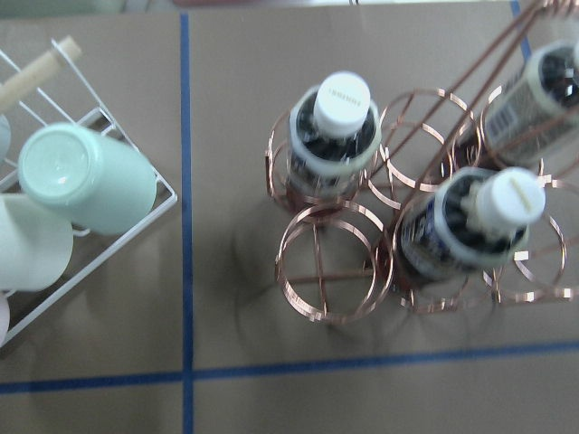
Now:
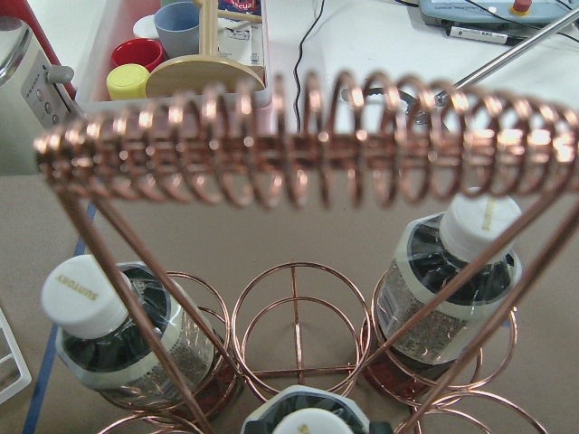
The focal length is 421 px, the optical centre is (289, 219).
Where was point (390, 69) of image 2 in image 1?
out of view
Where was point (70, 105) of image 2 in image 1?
out of view
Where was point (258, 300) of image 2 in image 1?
hidden
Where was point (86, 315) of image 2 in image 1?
[356, 115]
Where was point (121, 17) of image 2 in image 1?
out of view
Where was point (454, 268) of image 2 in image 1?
[577, 85]
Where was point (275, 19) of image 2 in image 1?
out of view
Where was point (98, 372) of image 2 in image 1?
[333, 162]
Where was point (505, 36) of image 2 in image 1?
out of view
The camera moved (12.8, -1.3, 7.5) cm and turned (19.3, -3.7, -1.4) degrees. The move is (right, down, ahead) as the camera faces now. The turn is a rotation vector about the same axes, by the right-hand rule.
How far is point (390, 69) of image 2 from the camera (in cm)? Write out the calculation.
Same point in image 1: out of view, so can't triangulate
Depth by eye: about 73.0 cm
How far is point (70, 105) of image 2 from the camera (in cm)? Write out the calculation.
Same point in image 1: out of view, so can't triangulate
Depth by eye: about 58.7 cm
